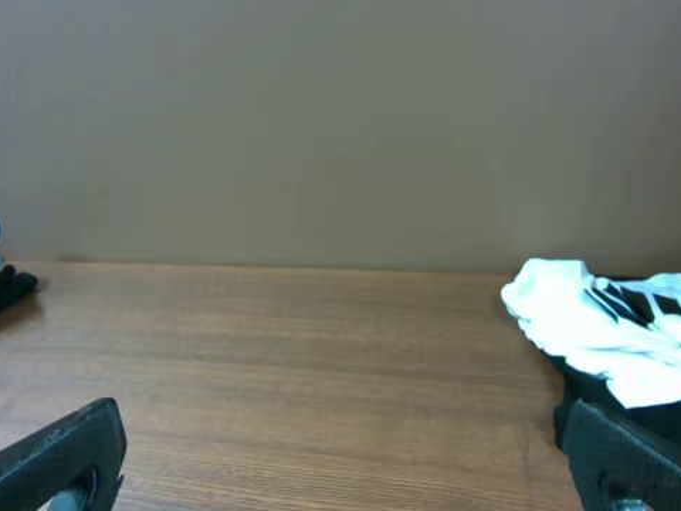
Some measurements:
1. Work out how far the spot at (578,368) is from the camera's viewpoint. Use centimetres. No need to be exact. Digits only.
37
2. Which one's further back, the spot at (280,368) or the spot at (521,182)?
spot at (521,182)
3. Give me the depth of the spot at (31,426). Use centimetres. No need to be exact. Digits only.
39
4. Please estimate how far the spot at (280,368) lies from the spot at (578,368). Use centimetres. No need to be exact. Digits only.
26
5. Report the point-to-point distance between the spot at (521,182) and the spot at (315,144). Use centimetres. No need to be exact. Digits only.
26
